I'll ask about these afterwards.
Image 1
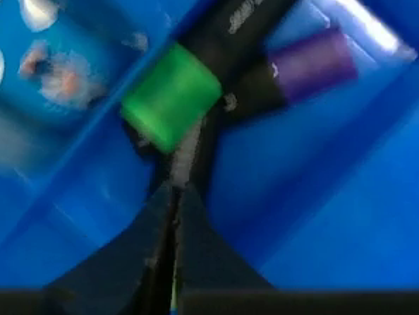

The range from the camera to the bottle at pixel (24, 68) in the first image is 198 mm.
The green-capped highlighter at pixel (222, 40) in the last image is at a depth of 218 mm.
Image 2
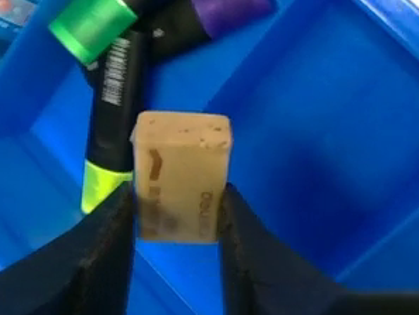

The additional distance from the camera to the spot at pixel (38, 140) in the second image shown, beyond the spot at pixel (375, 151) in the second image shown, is 71 mm.
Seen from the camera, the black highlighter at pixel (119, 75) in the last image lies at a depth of 260 mm.
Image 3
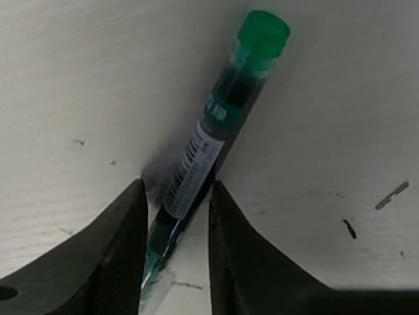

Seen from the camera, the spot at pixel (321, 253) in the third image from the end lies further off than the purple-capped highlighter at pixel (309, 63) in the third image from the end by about 39 mm.
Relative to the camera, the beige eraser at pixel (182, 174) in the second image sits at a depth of 135 mm.
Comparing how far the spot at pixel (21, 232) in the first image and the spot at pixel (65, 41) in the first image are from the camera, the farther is the spot at pixel (21, 232) in the first image.
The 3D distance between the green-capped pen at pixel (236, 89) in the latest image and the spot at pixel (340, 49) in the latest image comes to 24 mm.
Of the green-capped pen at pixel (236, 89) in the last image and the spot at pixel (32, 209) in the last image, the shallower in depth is the green-capped pen at pixel (236, 89) in the last image.
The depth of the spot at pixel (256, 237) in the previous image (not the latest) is 107 mm.
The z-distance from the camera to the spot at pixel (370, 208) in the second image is 252 mm.
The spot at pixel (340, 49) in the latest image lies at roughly 116 mm from the camera.
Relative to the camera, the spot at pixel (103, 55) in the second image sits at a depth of 260 mm.
